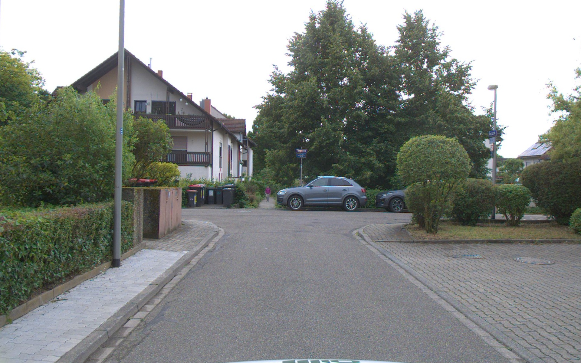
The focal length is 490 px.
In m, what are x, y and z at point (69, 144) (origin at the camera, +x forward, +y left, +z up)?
(7.75, 3.59, 0.51)

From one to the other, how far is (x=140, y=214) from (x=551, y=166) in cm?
1288

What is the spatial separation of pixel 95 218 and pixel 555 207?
14.4 m

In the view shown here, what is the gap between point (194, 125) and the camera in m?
39.1

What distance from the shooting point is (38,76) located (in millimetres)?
55965

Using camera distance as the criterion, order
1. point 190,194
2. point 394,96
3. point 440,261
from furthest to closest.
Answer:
point 394,96 → point 190,194 → point 440,261

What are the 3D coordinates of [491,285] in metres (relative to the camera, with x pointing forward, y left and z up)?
(7.34, -2.95, -1.54)

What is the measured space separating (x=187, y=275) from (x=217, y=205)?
18647mm

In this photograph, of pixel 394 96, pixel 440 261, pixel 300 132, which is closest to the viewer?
pixel 440 261

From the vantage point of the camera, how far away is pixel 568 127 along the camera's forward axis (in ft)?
51.0

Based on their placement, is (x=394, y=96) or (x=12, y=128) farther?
(x=394, y=96)

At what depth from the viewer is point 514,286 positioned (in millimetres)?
7368

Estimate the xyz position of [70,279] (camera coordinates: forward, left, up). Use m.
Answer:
(6.31, 2.91, -1.25)

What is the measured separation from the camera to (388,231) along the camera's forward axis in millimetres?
13639

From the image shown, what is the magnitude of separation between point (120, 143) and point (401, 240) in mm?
7288

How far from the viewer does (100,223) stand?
707 cm

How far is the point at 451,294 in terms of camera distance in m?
6.66

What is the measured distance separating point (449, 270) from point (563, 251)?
4214 millimetres

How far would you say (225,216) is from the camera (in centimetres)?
1927

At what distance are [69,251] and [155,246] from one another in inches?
158

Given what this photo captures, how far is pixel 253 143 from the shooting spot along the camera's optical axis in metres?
72.9

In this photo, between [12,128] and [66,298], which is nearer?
[66,298]

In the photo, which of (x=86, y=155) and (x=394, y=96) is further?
(x=394, y=96)
